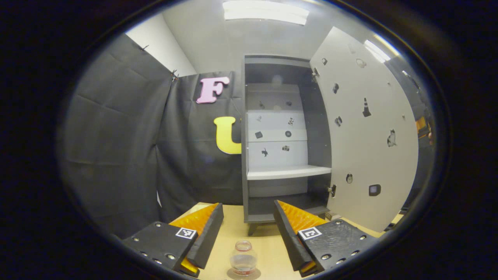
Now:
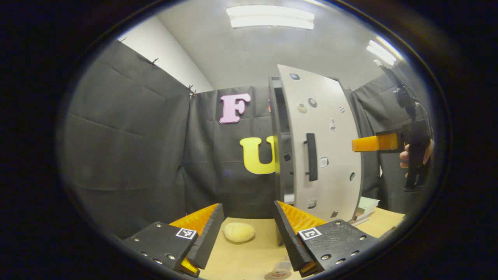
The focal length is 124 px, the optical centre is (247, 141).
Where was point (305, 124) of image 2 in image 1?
moved
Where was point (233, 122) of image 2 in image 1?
[209, 102]
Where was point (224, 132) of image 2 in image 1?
[199, 111]
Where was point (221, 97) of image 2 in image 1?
[201, 80]
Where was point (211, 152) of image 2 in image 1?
[184, 131]
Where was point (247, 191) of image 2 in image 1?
[218, 171]
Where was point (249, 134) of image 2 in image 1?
[224, 114]
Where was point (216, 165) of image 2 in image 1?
[188, 143]
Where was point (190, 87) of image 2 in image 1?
[173, 71]
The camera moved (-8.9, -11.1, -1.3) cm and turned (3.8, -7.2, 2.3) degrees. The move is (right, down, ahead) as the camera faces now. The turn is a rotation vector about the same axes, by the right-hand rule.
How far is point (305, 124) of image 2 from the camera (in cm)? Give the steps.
Same point in image 1: it moved, so can't triangulate
Depth by eye ≈ 35.7 cm
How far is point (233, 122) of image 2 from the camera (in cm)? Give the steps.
Same point in image 1: (209, 102)
Lens distortion: too large to triangulate
Depth by eye ≈ 103.3 cm
